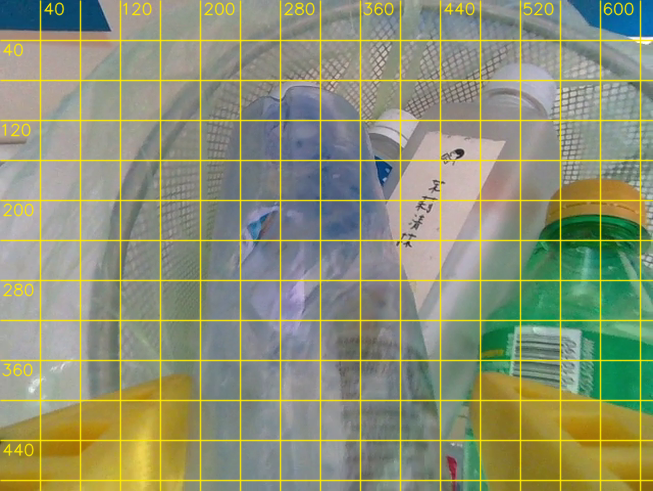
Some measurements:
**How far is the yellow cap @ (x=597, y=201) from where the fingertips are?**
11.0 centimeters

